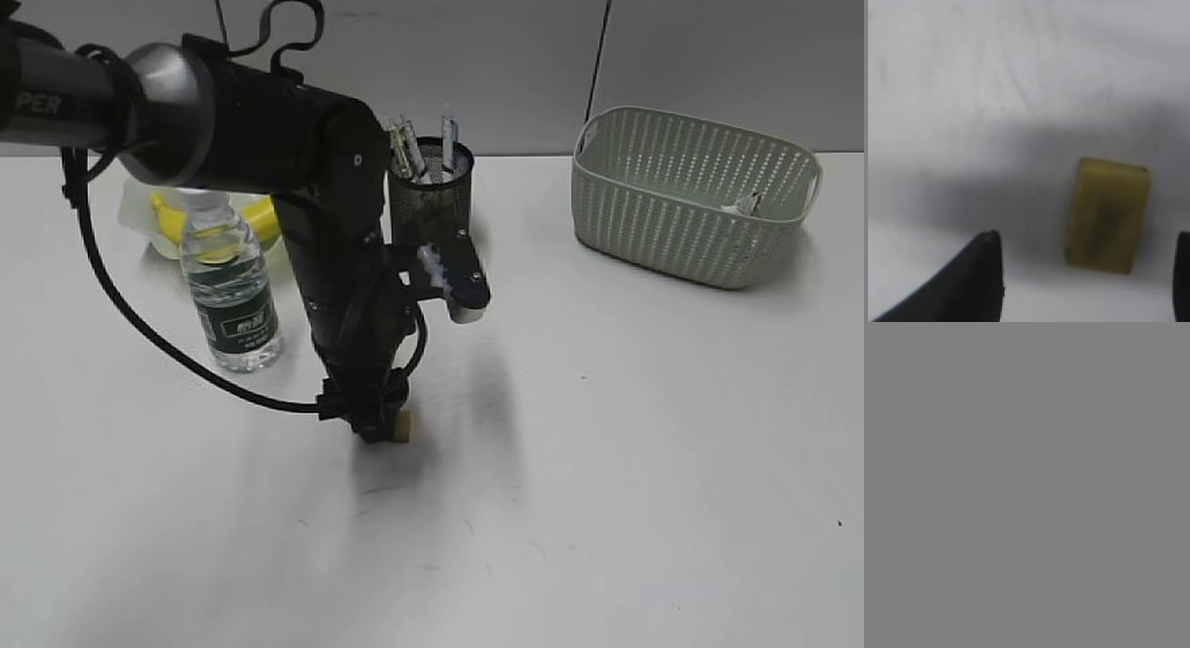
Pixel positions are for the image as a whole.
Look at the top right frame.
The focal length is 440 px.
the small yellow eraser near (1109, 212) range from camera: 5.1 inches
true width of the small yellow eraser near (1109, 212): 0.8 inches
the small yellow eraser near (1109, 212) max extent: 1.3 inches
